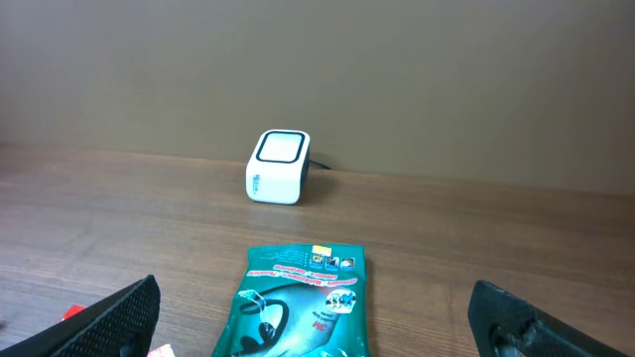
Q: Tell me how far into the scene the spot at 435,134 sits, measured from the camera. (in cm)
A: 57.6
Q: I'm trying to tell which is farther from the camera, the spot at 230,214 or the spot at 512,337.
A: spot at 230,214
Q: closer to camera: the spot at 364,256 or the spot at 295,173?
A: spot at 364,256
